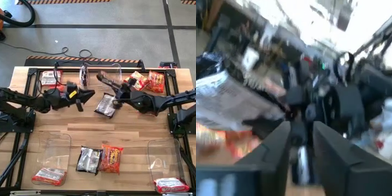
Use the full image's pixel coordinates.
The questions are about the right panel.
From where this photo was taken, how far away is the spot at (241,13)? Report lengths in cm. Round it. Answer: It's 534 cm away.
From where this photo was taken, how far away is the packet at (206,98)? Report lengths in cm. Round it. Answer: It's 15 cm away.
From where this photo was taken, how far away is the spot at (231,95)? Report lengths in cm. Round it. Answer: It's 15 cm away.
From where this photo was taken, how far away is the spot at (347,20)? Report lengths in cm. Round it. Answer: It's 420 cm away.
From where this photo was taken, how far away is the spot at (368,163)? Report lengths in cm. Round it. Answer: It's 6 cm away.
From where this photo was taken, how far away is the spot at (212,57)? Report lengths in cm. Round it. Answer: It's 15 cm away.
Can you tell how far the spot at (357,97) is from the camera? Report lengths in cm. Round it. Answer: Its depth is about 22 cm.
